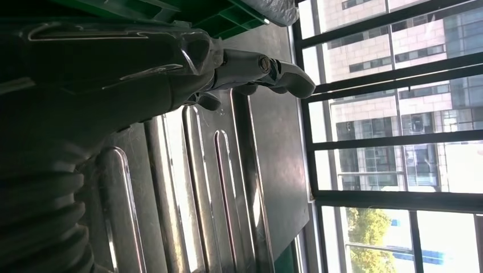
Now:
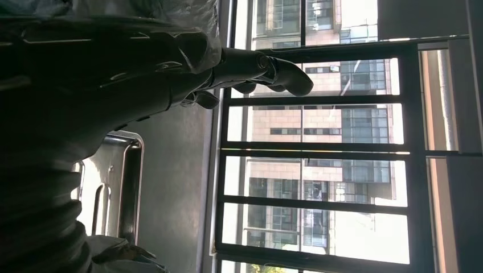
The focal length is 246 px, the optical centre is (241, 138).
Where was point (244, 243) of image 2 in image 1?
[340, 188]
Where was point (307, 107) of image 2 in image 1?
[394, 29]
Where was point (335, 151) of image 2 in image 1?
[438, 73]
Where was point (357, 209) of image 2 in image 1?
[477, 139]
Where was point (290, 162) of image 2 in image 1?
[379, 98]
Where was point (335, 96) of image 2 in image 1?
[432, 3]
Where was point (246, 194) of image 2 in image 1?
[335, 139]
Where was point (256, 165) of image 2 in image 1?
[340, 109]
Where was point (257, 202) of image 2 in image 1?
[346, 147]
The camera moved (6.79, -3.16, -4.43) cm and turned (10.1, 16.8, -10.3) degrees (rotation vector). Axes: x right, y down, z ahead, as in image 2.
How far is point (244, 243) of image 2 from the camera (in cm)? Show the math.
Same point in image 1: (340, 188)
Lens distortion: small
Corrected for the turn = (340, 188) rotated by (-10.1, -16.8, 10.3) degrees = (252, 241)
Disparity in x = 252 − 244 = 8 px, too small to triangulate
Depth by eye ≈ 286.4 cm
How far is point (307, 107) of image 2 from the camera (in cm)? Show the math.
Same point in image 1: (394, 29)
Lens distortion: small
Corrected for the turn = (394, 29) rotated by (-10.1, -16.8, 10.3) degrees = (313, 105)
Disparity in x = 313 − 307 = 6 px, too small to triangulate
Depth by eye ≈ 299.8 cm
